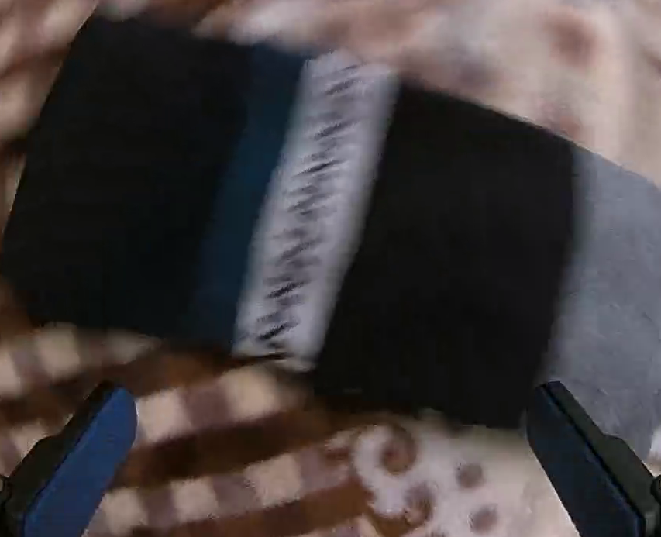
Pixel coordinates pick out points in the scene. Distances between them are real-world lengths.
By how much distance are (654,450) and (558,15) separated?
17.3 cm

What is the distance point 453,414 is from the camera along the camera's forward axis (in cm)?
14.4

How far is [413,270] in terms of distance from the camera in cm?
14.1

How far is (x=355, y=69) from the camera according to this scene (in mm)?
140

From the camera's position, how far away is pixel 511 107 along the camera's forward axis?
0.464ft

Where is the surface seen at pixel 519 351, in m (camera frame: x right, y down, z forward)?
(0.061, 0.027, 0.143)

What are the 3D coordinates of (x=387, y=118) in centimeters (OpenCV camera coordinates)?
(1.7, -4.6, 14.0)

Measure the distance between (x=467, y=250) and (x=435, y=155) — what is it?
0.101 ft

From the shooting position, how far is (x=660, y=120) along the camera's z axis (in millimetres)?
144

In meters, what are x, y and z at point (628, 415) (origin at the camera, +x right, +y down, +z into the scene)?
(0.111, 0.056, 0.146)

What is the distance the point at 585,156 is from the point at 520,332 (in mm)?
64

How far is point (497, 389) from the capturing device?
14.3cm

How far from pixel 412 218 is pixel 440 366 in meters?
0.046

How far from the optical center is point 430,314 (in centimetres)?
14.2

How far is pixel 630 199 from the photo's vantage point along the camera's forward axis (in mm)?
145

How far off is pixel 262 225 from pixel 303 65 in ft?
0.170

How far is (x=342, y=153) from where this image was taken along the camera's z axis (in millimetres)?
140
